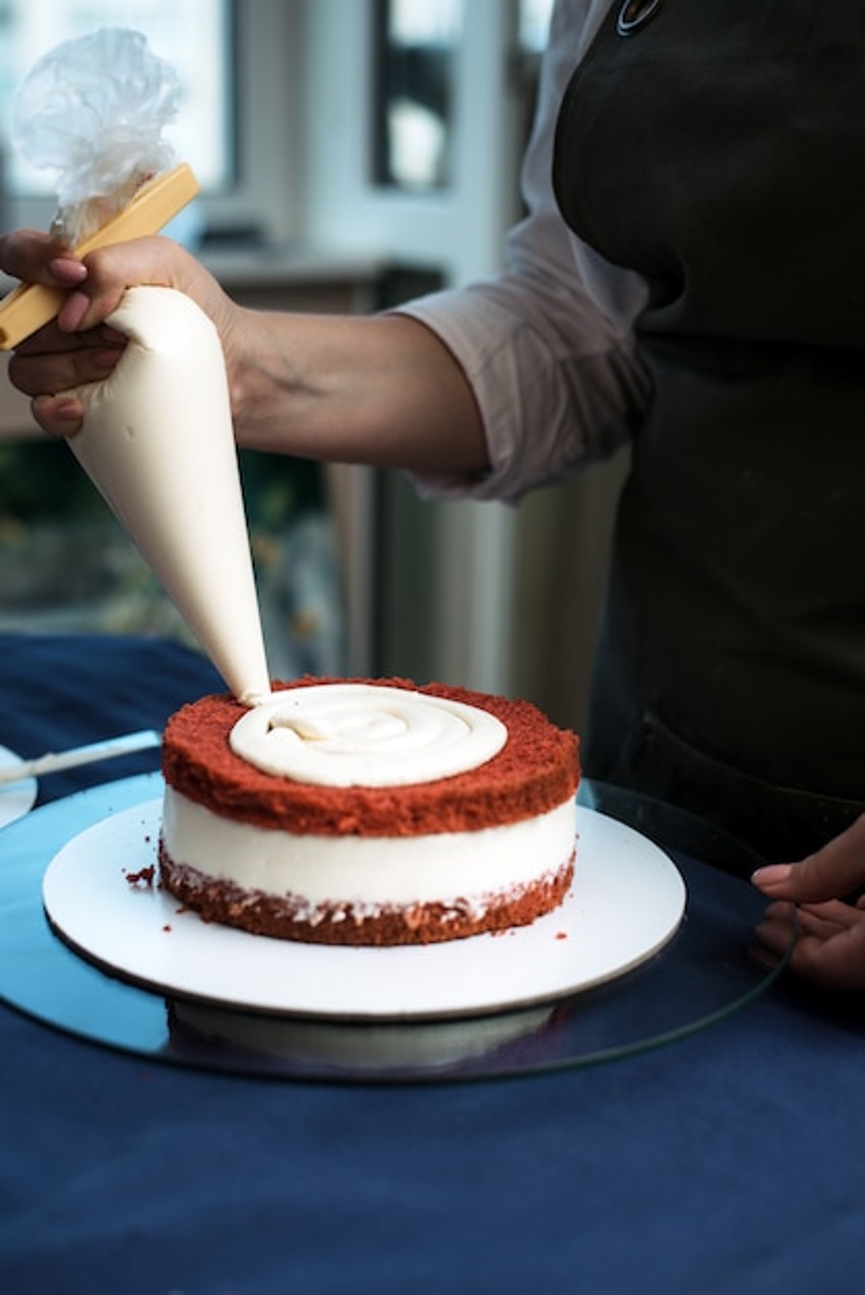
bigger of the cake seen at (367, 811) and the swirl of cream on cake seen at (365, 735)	The cake.
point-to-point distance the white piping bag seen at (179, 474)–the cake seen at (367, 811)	17.2 cm.
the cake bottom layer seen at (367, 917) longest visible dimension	15.4 cm.
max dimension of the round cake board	23.5 cm.
